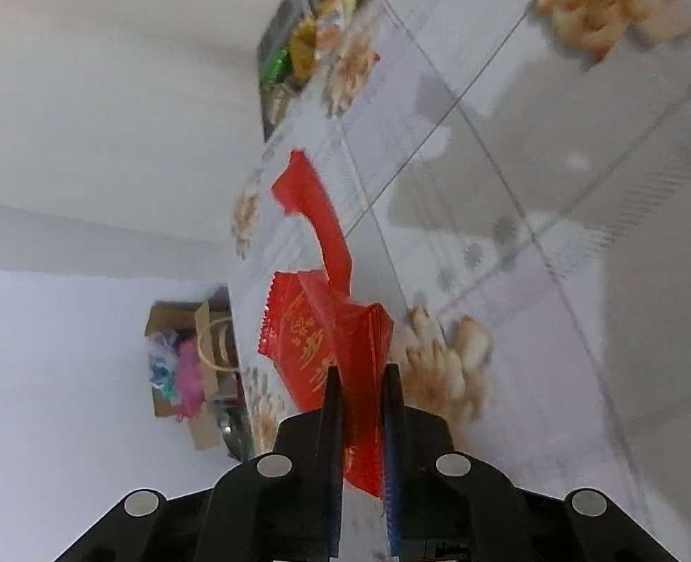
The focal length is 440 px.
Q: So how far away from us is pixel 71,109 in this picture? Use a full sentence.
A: Seen from the camera, pixel 71,109 lies at a depth of 0.714 m.
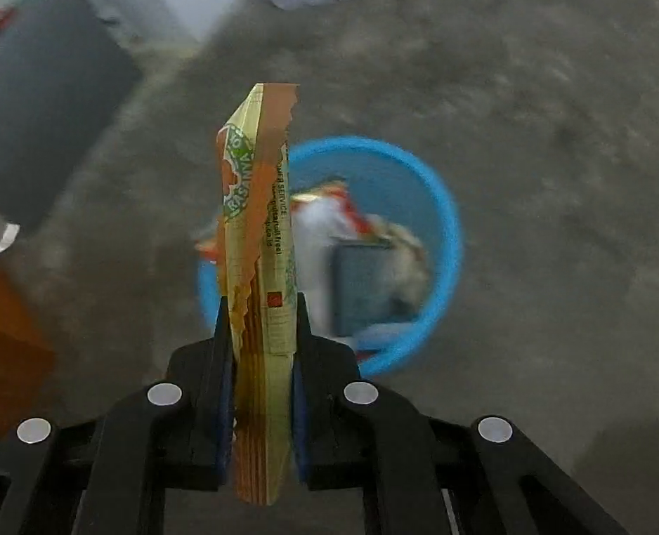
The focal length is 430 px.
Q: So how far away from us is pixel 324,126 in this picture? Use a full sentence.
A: Seen from the camera, pixel 324,126 lies at a depth of 0.740 m.
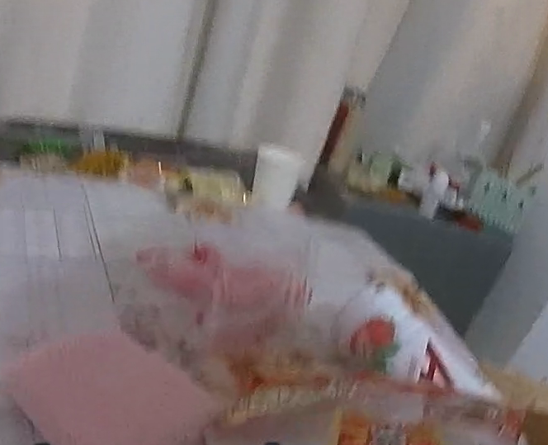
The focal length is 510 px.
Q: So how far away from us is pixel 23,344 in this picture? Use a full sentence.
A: Seen from the camera, pixel 23,344 lies at a depth of 0.272 m.
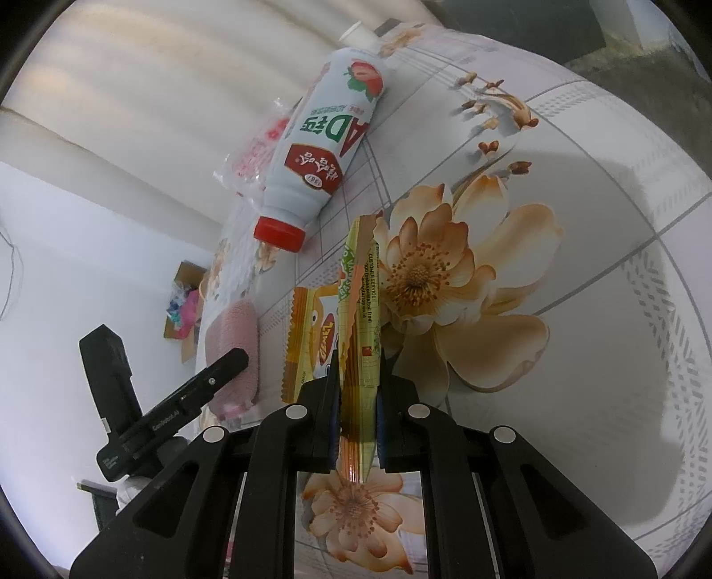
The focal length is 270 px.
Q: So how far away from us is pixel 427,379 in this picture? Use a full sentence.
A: Seen from the camera, pixel 427,379 lies at a depth of 0.113 m.
